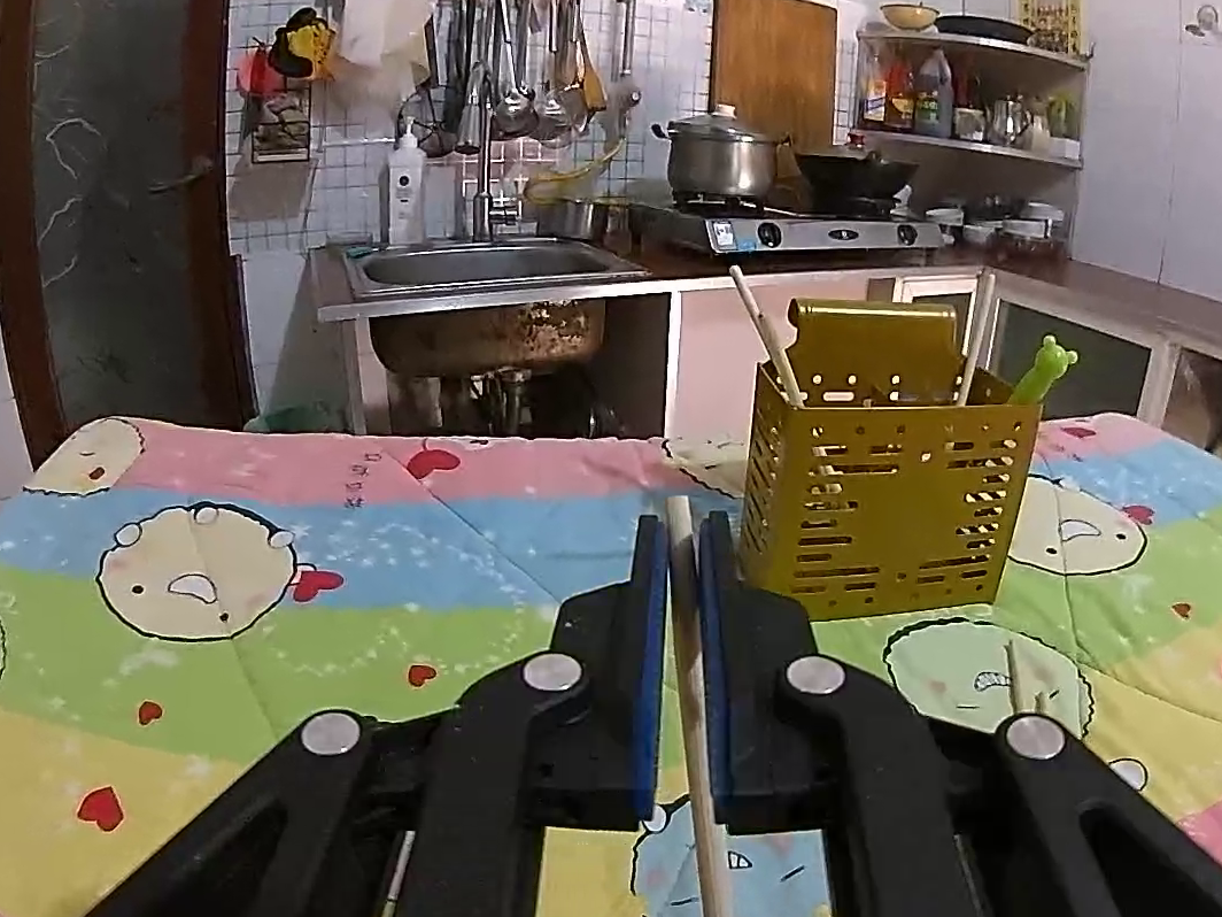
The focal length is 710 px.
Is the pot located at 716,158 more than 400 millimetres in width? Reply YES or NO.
NO
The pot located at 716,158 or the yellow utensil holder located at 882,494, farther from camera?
The pot
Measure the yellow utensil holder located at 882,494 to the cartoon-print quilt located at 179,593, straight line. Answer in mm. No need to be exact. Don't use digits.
Four hundred five millimetres
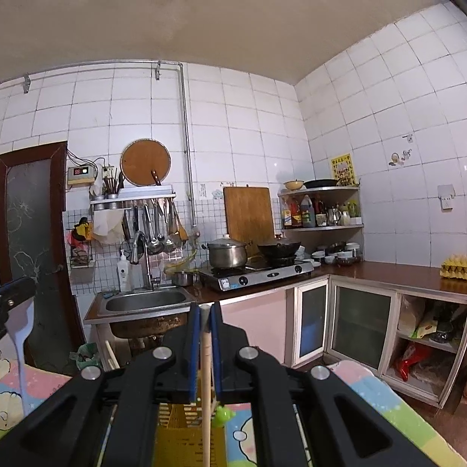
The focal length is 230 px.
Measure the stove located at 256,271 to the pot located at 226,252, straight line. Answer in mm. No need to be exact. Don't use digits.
Two hundred fourteen millimetres
